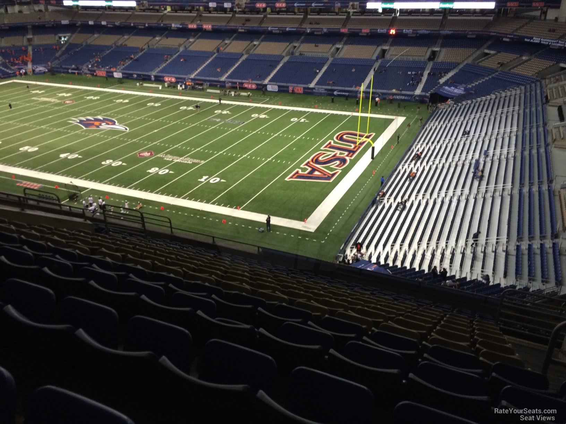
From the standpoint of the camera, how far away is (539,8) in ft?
140

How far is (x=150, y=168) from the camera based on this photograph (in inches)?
1120

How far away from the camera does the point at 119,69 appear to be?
187 ft

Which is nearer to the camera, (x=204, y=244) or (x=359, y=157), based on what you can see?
(x=204, y=244)

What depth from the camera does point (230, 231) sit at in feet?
68.5

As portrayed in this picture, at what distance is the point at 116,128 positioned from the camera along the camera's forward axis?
36531mm

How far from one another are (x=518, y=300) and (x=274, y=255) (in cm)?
784

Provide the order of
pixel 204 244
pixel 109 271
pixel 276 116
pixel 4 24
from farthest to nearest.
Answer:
pixel 4 24
pixel 276 116
pixel 204 244
pixel 109 271

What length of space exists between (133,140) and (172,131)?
11.2ft

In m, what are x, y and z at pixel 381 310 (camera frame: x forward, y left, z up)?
(8.95, -2.09, -2.09)

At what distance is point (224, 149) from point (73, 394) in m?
29.9

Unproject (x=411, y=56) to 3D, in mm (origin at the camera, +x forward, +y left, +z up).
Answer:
(48812, -14866, 17955)

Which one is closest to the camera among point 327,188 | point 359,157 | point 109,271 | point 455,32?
point 109,271

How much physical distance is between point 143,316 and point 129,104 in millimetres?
43890

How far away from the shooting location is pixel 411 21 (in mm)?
50938

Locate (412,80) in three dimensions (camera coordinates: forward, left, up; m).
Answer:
(45.28, -13.90, 14.13)

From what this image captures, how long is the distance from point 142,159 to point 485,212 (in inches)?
881

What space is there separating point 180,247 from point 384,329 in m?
9.41

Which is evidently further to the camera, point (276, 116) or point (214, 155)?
point (276, 116)

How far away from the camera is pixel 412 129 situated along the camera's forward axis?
3519 cm

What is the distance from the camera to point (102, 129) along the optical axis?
119ft

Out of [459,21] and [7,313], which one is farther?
[459,21]

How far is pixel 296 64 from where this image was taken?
51.5m
